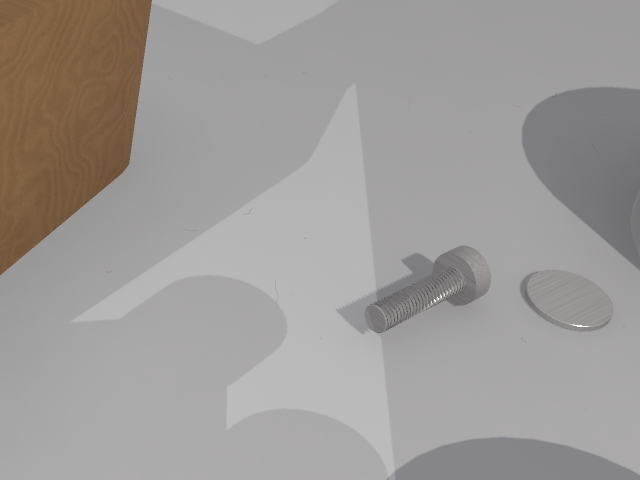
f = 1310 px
the camera and the bolt at (447, 283) less than 30 in apart?
Yes.

Between the bolt at (447, 283) and the coin at (568, 300), how far is it?
1.6 in.

Estimate the camera's range to pixel (324, 459).
11.9 in.

Distance, pixel (324, 459) to pixel (72, 214)?
4.2 in.

